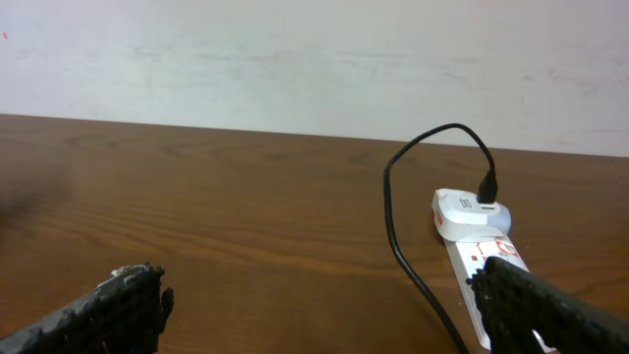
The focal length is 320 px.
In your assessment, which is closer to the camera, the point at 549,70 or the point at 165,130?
the point at 549,70

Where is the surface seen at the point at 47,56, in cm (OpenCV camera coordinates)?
(-52.9, -23.8, 63.2)

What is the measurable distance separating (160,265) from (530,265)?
394 millimetres

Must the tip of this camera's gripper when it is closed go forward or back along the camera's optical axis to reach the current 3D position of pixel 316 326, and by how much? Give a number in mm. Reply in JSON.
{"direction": "forward", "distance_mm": 179}

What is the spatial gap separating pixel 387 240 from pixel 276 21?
409mm

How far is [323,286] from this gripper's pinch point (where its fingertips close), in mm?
229

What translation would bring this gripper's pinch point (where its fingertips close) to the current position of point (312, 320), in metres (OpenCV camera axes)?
(0.001, 0.092, 0.185)

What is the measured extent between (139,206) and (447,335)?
394mm

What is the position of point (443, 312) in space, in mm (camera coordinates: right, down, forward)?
(117, 121, 281)

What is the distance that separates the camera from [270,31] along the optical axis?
552 millimetres

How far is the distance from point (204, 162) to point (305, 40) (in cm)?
27.1

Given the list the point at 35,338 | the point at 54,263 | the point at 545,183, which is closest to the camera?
the point at 35,338

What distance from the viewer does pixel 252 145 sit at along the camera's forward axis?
0.592 metres

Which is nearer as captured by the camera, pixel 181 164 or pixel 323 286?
pixel 323 286

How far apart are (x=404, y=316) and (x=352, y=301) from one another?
1.87 inches

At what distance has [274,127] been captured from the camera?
64.1cm

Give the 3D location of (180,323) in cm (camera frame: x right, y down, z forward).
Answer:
(-11.5, 12.9, 27.7)

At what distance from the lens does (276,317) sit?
0.926 ft

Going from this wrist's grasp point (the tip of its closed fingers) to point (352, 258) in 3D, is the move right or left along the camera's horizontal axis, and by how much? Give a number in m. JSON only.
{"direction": "right", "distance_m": 0.044}

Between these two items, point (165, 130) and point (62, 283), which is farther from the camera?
point (165, 130)

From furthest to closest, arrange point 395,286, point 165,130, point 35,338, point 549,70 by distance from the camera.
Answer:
point 165,130
point 549,70
point 395,286
point 35,338

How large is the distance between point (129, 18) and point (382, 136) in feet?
1.691

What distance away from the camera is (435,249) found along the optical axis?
35.6cm

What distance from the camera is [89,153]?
56.4 cm

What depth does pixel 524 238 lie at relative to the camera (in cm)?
37.7

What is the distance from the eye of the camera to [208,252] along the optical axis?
13.86 inches

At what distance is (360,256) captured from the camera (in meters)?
0.347
